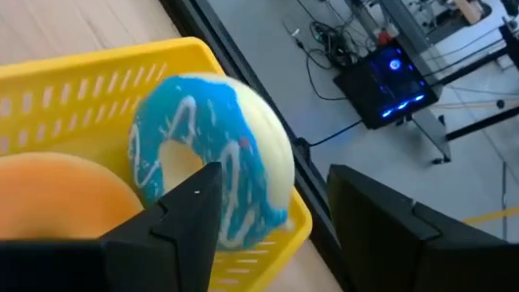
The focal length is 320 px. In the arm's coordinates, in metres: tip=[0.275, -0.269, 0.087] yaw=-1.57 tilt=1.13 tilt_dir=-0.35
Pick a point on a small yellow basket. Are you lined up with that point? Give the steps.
Small yellow basket: pixel (55, 104)
Going straight down, the gripper lands at: (248, 189)
Offset right in the image ≈ -0.071 m
Offset up in the image ≈ 0.031 m
Image right, in the arm's axes = (cos(yaw), sin(yaw)) = (cos(-1.57), sin(-1.57)) = (0.001, -1.000)
Image up, in the arm's axes = (-sin(yaw), cos(yaw)) = (1.000, 0.001)
Move = offset right * image right + offset up * image up = -0.071 * (0.001, -1.000) + 0.031 * (1.000, 0.001) = (0.031, 0.071) m
Target = tip + move = (0.275, -0.269) + (0.031, 0.071) = (0.306, -0.198) m
Length of the move = sqrt(0.031^2 + 0.071^2) = 0.077 m
Lined up (within 0.02 m)? 0.077 >= 0.02, so no
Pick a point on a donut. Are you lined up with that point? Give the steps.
Donut: pixel (205, 121)
Going straight down, the gripper lands at: (248, 189)
Offset right in the image ≈ -0.020 m
Offset up in the image ≈ 0.024 m
Image right, in the arm's axes = (cos(yaw), sin(yaw)) = (cos(-1.57), sin(-1.57)) = (0.001, -1.000)
Image up, in the arm's axes = (-sin(yaw), cos(yaw)) = (1.000, 0.001)
Move = offset right * image right + offset up * image up = -0.020 * (0.001, -1.000) + 0.024 * (1.000, 0.001) = (0.024, 0.020) m
Target = tip + move = (0.275, -0.269) + (0.024, 0.020) = (0.299, -0.249) m
Length of the move = sqrt(0.024^2 + 0.020^2) = 0.031 m
Lined up (within 0.02 m)? 0.031 >= 0.02, so no
